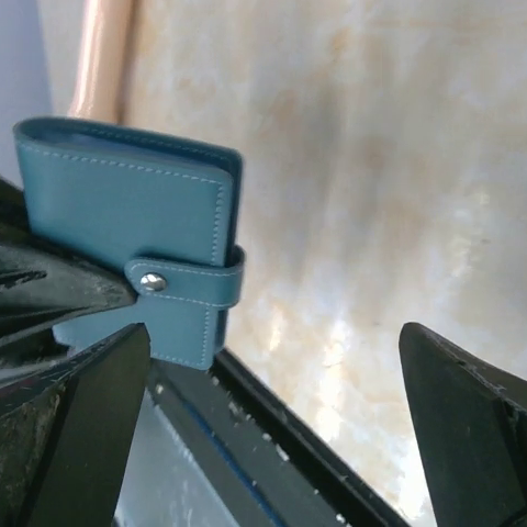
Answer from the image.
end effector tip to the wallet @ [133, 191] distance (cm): 6.8
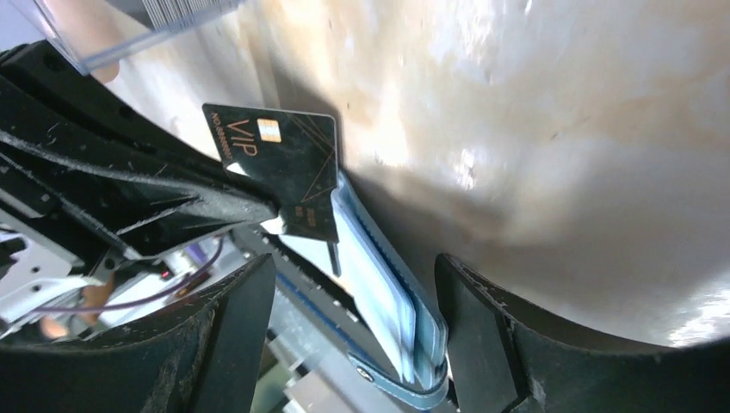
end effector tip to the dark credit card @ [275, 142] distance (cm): 6.0
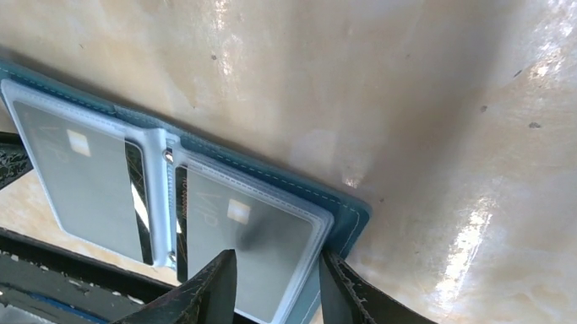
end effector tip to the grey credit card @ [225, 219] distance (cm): 2.6
